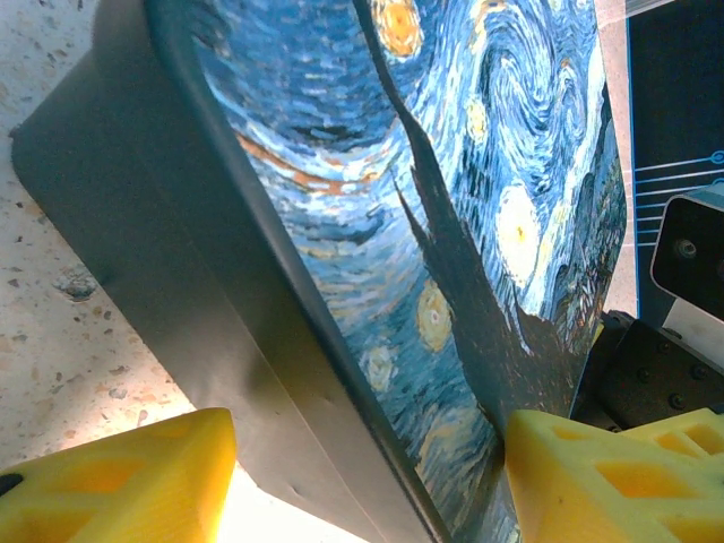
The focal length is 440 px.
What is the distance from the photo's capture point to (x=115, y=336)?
105 millimetres

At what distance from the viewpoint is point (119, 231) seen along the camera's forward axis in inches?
2.88

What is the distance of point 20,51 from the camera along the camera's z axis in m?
0.09

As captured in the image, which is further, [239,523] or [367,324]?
[239,523]

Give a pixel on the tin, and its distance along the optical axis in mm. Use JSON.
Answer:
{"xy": [372, 226], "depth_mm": 62}

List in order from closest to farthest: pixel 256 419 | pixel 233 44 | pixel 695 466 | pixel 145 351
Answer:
pixel 233 44
pixel 695 466
pixel 256 419
pixel 145 351

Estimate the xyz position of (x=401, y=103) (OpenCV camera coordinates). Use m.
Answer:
(0.006, -0.026, 0.067)

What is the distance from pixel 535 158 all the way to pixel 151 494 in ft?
0.35

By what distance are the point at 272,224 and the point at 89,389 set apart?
0.08 m

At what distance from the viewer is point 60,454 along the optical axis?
0.230 ft

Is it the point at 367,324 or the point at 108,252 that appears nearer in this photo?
the point at 367,324

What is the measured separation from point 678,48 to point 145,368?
788 millimetres

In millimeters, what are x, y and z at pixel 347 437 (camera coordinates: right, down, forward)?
(-2, 26, 68)

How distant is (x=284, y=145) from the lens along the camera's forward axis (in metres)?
0.05

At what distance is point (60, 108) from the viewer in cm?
6.2

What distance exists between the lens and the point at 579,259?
0.14 metres

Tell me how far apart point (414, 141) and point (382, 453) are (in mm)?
48

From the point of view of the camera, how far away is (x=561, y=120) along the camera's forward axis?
125mm
